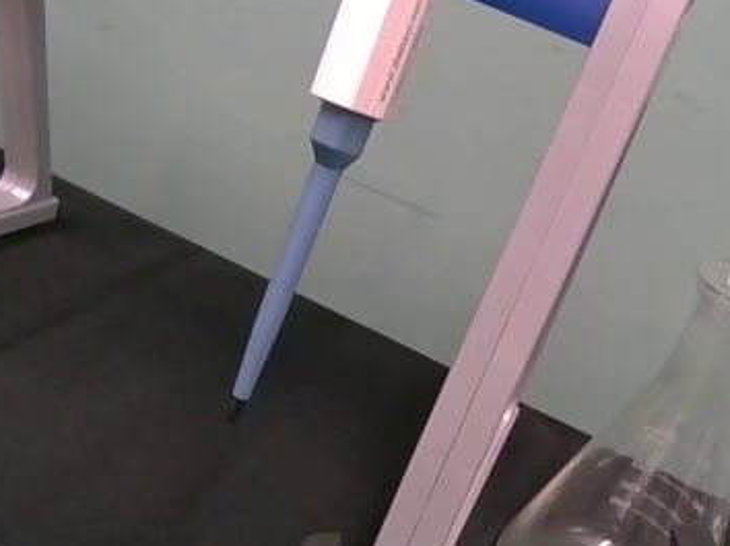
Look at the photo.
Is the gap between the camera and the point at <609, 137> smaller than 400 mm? Yes
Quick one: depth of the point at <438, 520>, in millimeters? About 262 mm
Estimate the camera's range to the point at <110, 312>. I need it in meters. About 0.412 m
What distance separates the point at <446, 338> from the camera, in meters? About 0.742 m
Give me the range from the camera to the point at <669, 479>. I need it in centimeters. About 25.0 cm
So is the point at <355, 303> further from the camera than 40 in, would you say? No
